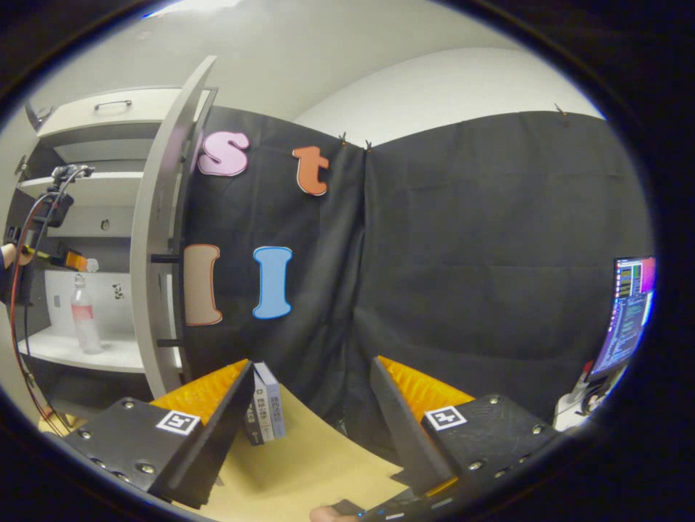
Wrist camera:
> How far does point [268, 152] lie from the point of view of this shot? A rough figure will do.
782 mm.
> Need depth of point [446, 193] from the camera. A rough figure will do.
768 mm.
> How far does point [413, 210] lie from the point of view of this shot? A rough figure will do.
862 mm.
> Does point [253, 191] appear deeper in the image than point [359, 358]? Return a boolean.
False
